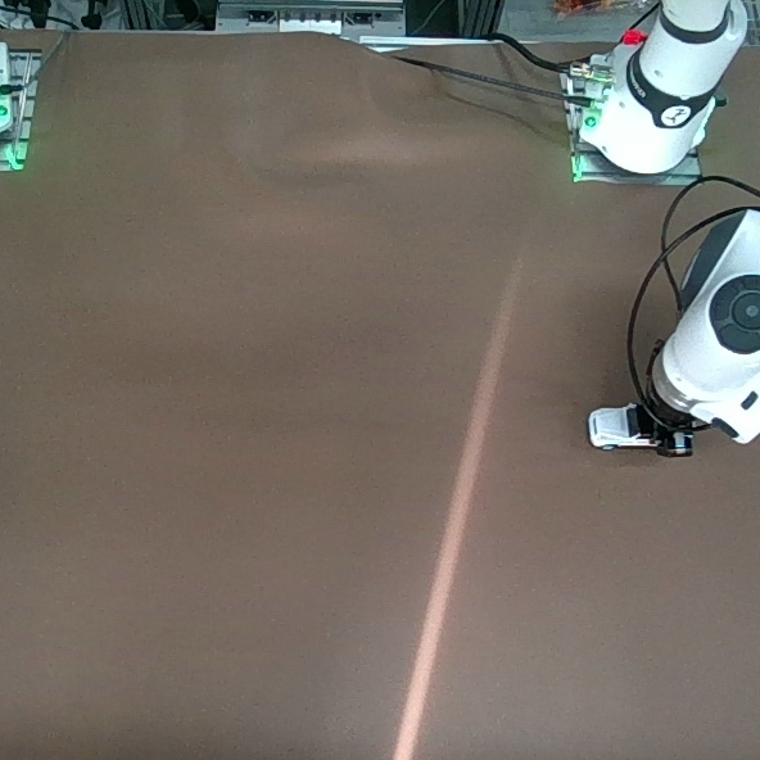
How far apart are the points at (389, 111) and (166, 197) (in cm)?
35.6
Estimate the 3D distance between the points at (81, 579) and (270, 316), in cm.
43.9
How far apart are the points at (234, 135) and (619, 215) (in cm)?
57.7
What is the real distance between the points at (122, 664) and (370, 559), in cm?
33.3
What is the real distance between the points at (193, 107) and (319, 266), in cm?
32.5
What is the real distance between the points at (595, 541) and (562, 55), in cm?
75.6
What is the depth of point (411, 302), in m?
1.179
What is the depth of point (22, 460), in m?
1.103
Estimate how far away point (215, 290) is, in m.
1.184
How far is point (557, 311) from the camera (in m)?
1.171
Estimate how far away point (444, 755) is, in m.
0.989
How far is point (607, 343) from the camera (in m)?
1.158
